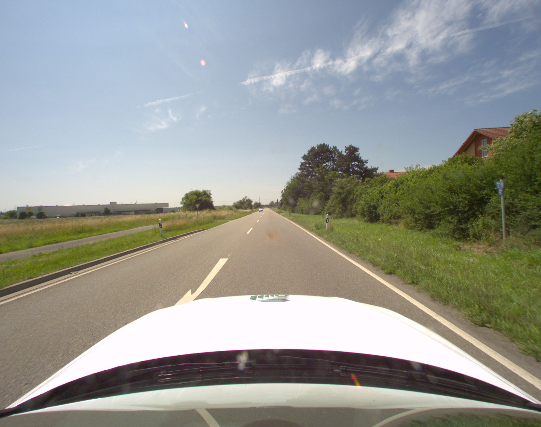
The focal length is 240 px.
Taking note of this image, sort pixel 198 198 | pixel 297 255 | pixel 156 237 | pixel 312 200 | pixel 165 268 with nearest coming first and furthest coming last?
1. pixel 165 268
2. pixel 297 255
3. pixel 156 237
4. pixel 312 200
5. pixel 198 198

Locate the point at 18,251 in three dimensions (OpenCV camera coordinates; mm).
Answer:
(-11878, 1747, 11030)

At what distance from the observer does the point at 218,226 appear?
22530mm

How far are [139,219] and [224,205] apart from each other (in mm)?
22577

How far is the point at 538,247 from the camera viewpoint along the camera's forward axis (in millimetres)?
6164

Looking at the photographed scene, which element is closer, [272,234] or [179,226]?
[272,234]

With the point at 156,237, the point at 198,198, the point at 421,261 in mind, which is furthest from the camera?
the point at 198,198

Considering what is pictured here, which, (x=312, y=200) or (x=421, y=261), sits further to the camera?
(x=312, y=200)

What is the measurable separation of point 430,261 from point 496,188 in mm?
4978

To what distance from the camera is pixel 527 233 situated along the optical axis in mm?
6916

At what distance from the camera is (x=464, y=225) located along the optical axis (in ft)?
29.2

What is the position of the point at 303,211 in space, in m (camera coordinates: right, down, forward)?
(6.10, -0.47, 45.17)

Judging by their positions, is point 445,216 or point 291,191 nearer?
point 445,216

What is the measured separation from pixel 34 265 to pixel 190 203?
43029 millimetres

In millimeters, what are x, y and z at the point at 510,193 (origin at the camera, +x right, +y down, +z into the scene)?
(7702, -644, 7796)

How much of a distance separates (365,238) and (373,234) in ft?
5.26

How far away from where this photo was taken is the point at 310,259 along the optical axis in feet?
22.8

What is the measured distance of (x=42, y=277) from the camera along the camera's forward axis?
5.66 meters

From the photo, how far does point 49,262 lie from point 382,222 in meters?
18.1

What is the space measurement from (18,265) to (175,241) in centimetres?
602

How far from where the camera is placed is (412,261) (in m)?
5.61

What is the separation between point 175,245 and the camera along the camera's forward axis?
10.5 meters

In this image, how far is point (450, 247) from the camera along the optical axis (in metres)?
8.07
